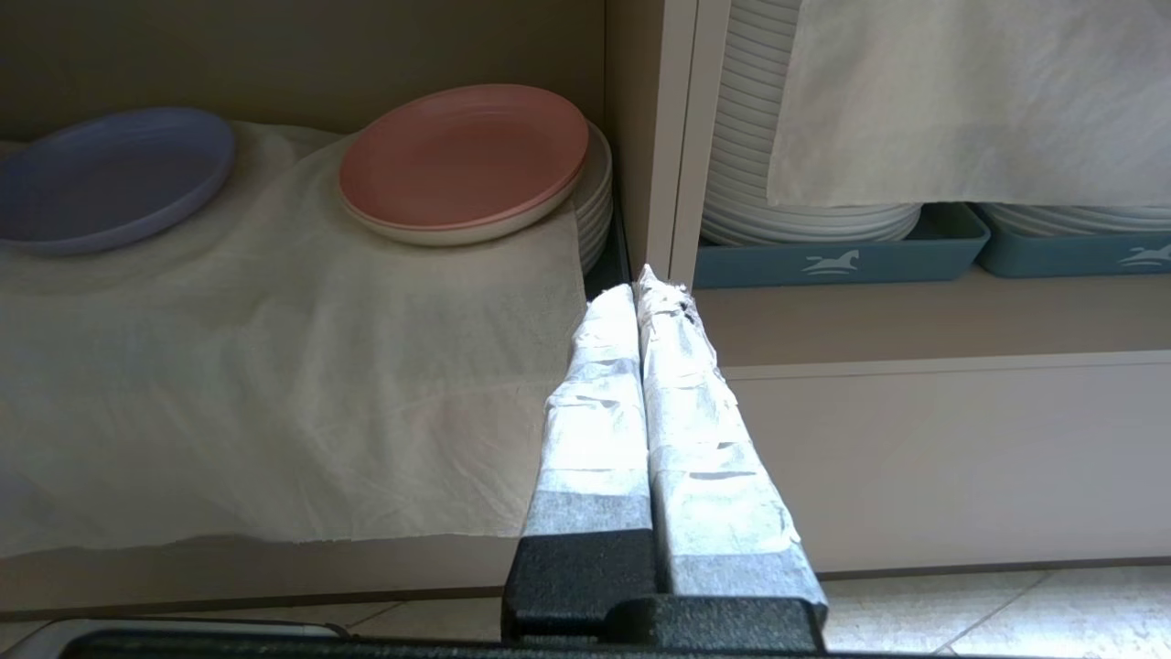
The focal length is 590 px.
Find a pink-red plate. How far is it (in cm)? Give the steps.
Pixel: (461, 167)
Opposite edges: (339, 184), (586, 146)
Size in the image = sqrt((586 - 339)^2 + (184 - 146)^2) = 250 px
True size: about 17.9 cm
Distance from the camera = focal length * true size / size in the image = 590 * 17.9 / 250 = 42.2 cm
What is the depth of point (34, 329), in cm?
38.0
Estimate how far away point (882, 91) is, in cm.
36.9
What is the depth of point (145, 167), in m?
0.49
